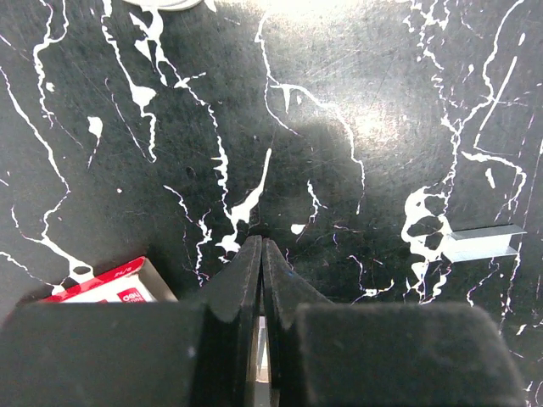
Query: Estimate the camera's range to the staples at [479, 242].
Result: 6.4 inches
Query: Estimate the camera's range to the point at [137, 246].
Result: 5.7 inches
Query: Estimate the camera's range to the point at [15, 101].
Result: 4.5 inches
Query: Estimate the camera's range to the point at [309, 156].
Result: 5.3 inches
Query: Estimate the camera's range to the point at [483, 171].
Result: 5.8 inches
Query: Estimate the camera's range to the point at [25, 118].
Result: 4.6 inches
